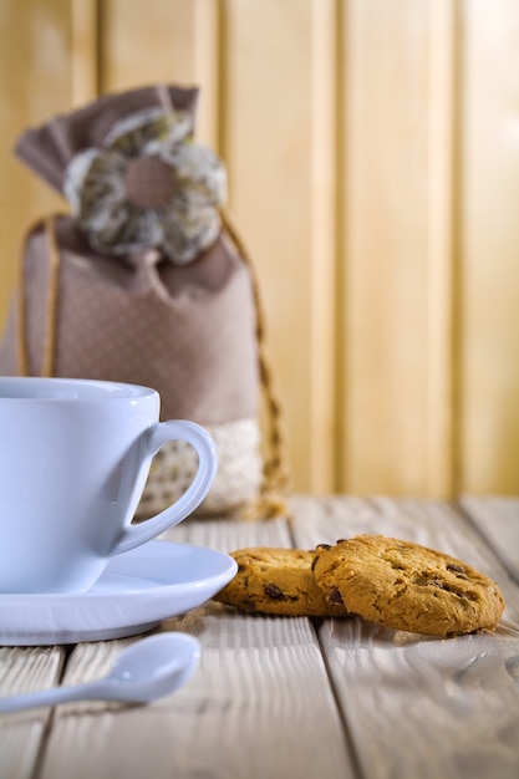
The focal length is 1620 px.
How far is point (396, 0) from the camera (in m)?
0.989
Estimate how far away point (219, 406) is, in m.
0.759
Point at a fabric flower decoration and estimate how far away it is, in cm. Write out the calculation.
Location: (148, 188)
Edge pixels: (64, 178), (225, 197)
Size in pixels = √((225 − 64)² + (197 − 178)²) = 162 px
Actual size ≈ 7.7 cm
Depth = focal length × actual size / size in pixels = 1620 × 7.7 / 162 = 77.0 cm
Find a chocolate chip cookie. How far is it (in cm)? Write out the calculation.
Location: (407, 585)
Edge pixels: (313, 563), (502, 612)
Size in pixels = √((502 − 313)² + (612 − 563)²) = 195 px
Actual size ≈ 6.1 cm
Depth = focal length × actual size / size in pixels = 1620 × 6.1 / 195 = 50.7 cm
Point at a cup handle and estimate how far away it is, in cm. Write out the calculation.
Location: (193, 488)
Edge pixels: (128, 550), (198, 424)
Size in pixels = √((198 − 128)² + (550 − 424)²) = 144 px
Actual size ≈ 4.5 cm
Depth = focal length × actual size / size in pixels = 1620 × 4.5 / 144 = 50.6 cm
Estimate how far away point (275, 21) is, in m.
0.980
